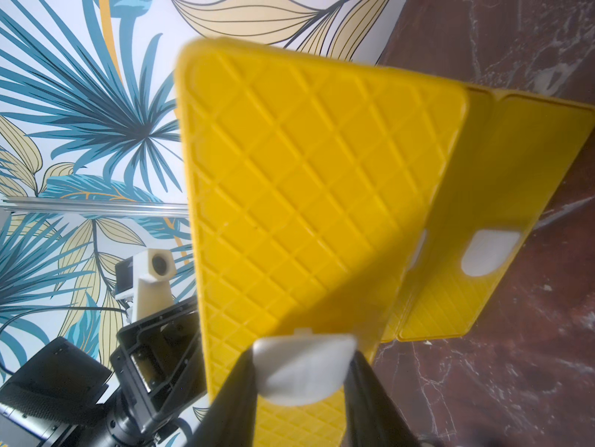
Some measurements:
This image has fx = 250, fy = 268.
Query: Calculate the distance from the spot at pixel column 161, row 416 to the spot at pixel column 222, row 372. (Unit: cm) Don't use digits.
Result: Eleven centimetres
Query: Calculate the distance from the spot at pixel column 526, row 298 to the spot at pixel column 34, row 413. (Unit: cm) Don't use digits.
Result: Thirty-nine centimetres
Query: Calculate the distance from the spot at pixel column 132, row 172 to the spot at pixel column 177, row 345. (Unit: cm) Don't use digits.
Result: Sixty-seven centimetres
Query: Distance from camera: which is greater, the spot at pixel column 526, row 298 or the spot at pixel column 125, row 113?
Result: The spot at pixel column 125, row 113
Query: Which of these is closer to the viewer: the spot at pixel column 34, row 413 or the spot at pixel column 132, row 172?
Result: The spot at pixel column 34, row 413
Query: Depth reading at the spot at pixel column 222, row 372? (Unit: cm) Don't use digits.
Result: Eleven centimetres
